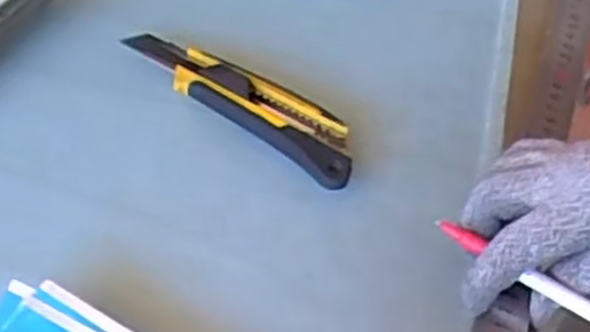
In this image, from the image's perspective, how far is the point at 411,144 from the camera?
0.53m

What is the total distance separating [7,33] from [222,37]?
0.14 m

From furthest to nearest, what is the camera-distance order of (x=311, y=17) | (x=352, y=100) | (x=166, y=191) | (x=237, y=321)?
(x=311, y=17)
(x=352, y=100)
(x=166, y=191)
(x=237, y=321)

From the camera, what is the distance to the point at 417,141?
0.54 metres

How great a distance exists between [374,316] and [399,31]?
0.23 metres

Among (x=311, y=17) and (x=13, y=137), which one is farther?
(x=311, y=17)

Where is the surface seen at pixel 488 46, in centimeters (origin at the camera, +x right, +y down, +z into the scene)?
(13.3, -8.2, 60.6)

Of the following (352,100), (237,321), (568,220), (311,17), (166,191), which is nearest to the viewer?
(568,220)

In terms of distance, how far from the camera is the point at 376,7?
62.3cm

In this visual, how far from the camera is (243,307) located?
453mm

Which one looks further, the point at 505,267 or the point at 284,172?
the point at 284,172

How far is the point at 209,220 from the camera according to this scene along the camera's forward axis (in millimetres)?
485

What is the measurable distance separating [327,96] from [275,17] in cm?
8.4

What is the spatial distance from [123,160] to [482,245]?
213mm

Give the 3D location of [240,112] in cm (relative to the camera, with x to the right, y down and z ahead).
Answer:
(-3.3, -3.1, 51.9)

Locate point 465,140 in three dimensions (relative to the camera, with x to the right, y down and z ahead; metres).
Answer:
(0.106, -0.016, 0.545)

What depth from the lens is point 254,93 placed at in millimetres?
526

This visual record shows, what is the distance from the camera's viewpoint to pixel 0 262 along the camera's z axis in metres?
0.46

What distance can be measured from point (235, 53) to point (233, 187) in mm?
113

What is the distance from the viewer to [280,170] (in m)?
0.50

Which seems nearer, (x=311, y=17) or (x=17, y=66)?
(x=17, y=66)

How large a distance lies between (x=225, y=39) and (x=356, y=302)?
0.706ft

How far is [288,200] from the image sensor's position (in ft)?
1.61
